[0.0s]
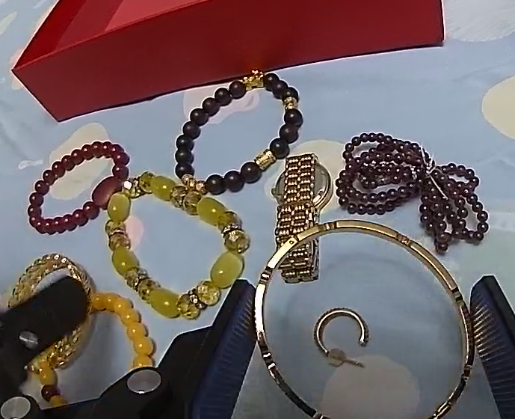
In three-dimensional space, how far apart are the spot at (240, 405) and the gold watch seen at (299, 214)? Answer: 7.2 centimeters
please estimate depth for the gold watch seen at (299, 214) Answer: 17.0 centimeters
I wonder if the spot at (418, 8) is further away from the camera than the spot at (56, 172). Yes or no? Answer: no
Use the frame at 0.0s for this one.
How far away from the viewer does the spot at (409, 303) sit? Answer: 14.1 centimeters
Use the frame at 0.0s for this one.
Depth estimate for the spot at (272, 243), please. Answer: 17.3 centimeters
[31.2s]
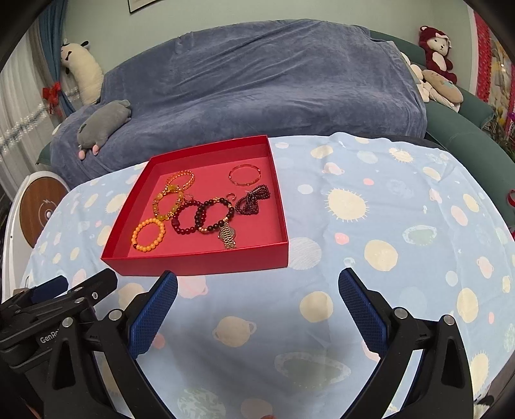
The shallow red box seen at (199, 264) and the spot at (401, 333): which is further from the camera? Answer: the shallow red box seen at (199, 264)
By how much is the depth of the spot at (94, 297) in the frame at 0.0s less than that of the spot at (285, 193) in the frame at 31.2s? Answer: 11.3 centimeters
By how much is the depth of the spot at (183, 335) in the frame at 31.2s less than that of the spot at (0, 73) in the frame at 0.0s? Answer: 20.6 centimeters
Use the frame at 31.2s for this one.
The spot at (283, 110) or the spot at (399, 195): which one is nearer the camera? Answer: the spot at (399, 195)
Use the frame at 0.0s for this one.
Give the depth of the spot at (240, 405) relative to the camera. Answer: 14.6 centimeters
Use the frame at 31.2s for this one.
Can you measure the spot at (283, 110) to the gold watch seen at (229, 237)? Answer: 71.0 centimeters
